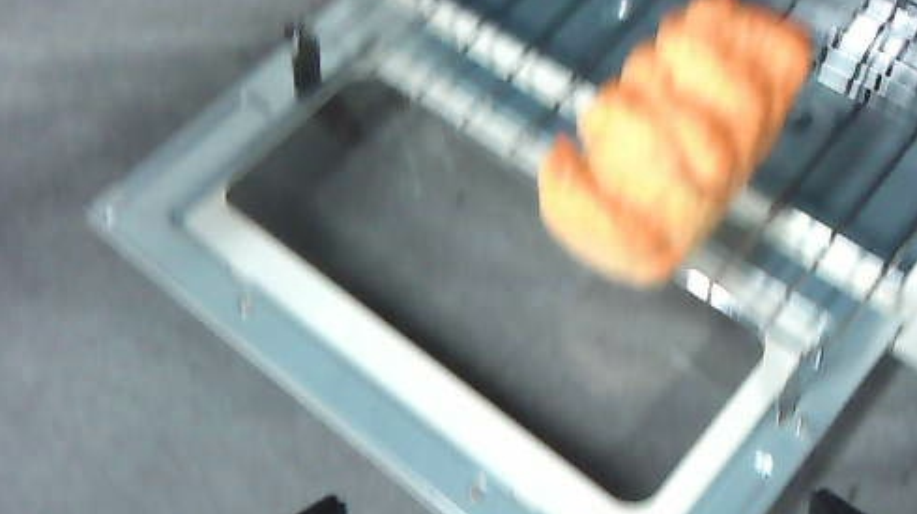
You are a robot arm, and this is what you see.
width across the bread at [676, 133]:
5 centimeters
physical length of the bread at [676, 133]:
10 centimeters
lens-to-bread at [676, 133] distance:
26 centimeters
